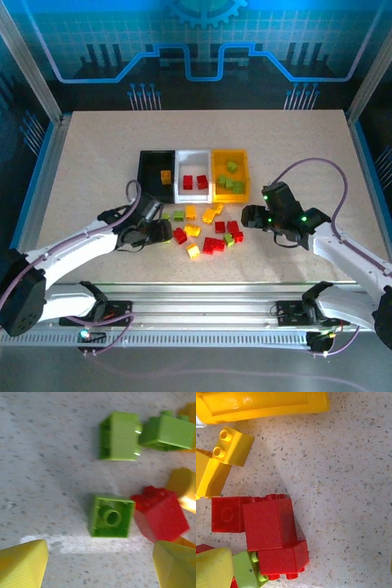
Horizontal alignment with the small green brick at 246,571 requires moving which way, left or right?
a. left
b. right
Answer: a
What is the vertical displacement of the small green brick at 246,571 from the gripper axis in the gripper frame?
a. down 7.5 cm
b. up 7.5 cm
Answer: a
